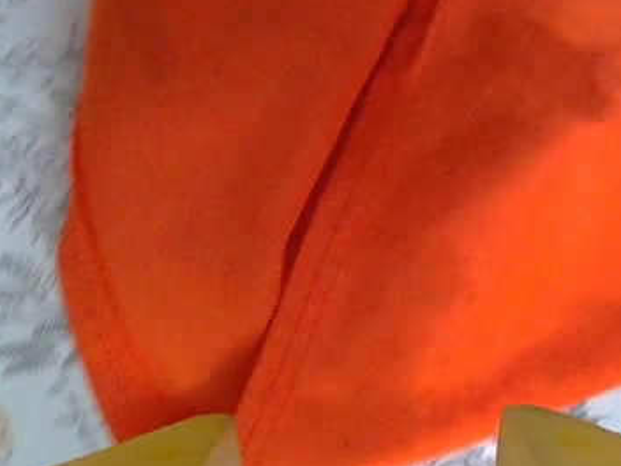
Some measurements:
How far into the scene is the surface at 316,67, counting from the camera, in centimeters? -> 21.5 cm.
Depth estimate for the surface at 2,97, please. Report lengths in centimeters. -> 20.7 cm.
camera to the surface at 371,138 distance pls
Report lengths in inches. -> 8.7 in.
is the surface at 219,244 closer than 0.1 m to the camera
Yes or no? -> No.
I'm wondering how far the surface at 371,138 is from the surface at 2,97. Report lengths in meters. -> 0.112 m.
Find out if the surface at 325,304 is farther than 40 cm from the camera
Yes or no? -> No.
